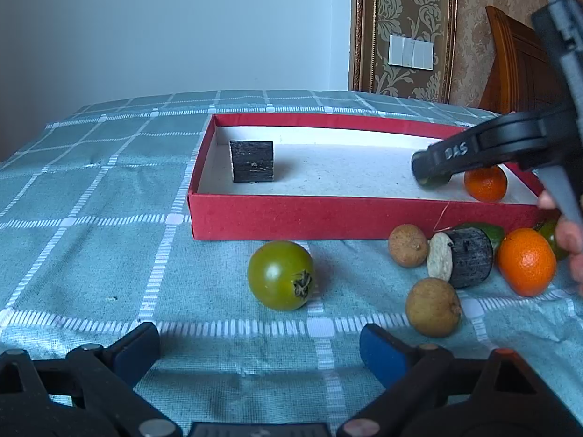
Q: Nudge the dark cylinder located at (464, 257) a little leftward in the picture: are the green tomato located at (280, 275) and the dark cylinder located at (464, 257) then further apart or closer together?
a. further apart
b. closer together
A: b.
Q: Moving from the green tomato located at (280, 275) to the orange located at (526, 261), does the horizontal pixel coordinate increase?
a. no
b. yes
A: b.
